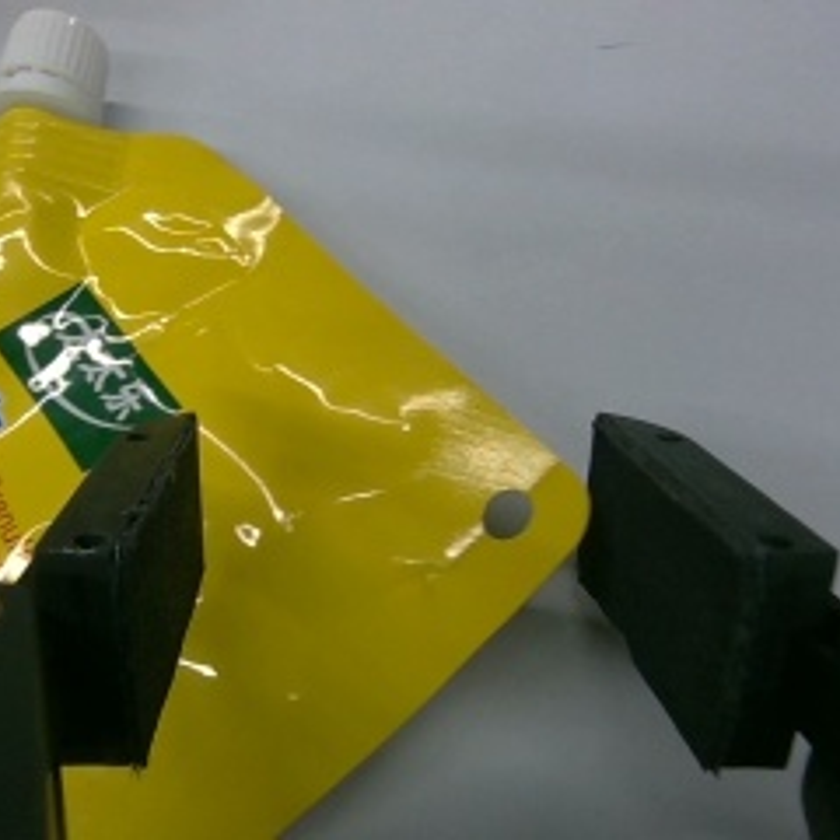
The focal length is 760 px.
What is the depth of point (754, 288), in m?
0.126
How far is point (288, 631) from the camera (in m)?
0.106
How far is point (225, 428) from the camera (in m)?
0.120
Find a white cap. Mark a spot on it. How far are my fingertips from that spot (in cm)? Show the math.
Where the fingertips would meet: pixel (387, 463), depth ~ 11.2 cm
White cap: pixel (54, 71), depth ~ 13.9 cm
Ahead = object depth - fingertip depth = 13.9 - 11.2 = 2.7 cm
Right of the fingertips ~ -5.9 cm
Down from the fingertips ~ -7.1 cm
Total distance = sqrt(ahead**2 + right**2 + down**2) = sqrt(2.7**2 + (-5.9)**2 + (-7.1)**2) = 9.6 cm
